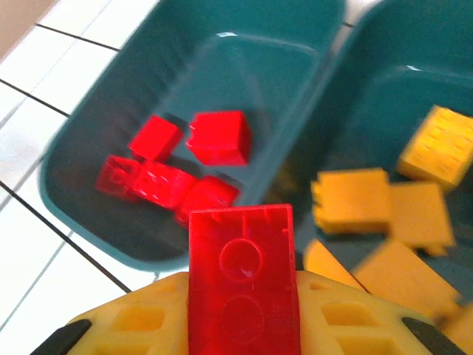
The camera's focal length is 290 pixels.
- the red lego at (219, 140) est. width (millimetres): 48
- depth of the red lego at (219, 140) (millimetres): 217
